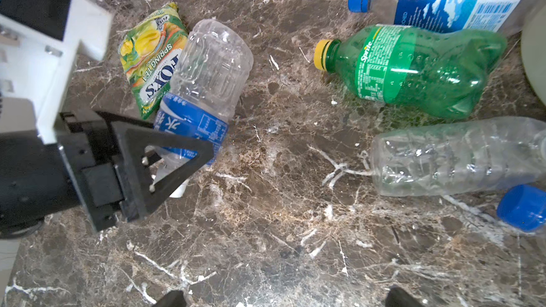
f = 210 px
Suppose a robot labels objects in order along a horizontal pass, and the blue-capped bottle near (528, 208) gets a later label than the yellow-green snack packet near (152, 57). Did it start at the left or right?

left

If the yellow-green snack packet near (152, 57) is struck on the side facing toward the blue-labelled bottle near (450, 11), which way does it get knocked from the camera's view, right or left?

left

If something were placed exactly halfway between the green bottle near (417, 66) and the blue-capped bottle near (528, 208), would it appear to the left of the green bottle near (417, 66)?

no

